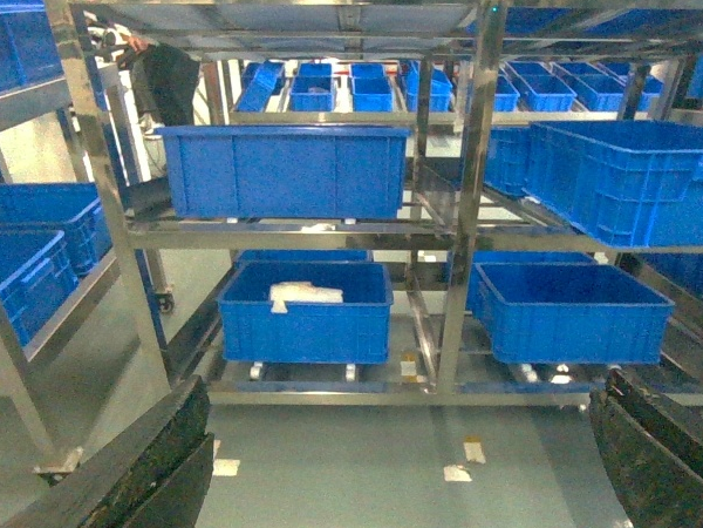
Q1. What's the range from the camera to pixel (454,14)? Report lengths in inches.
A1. 31.0

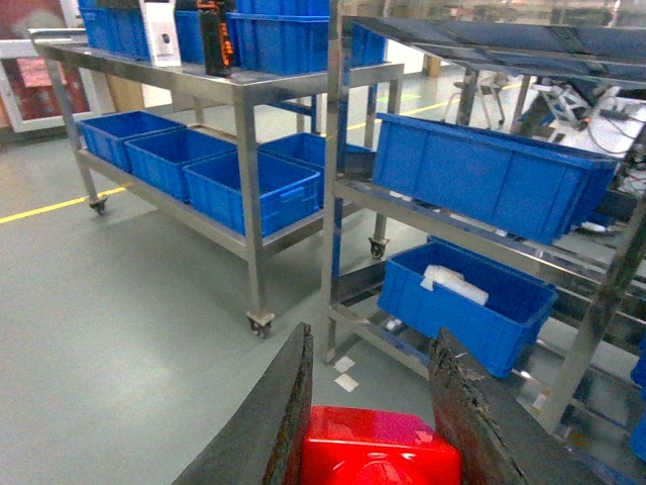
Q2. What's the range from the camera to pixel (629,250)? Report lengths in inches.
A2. 26.0

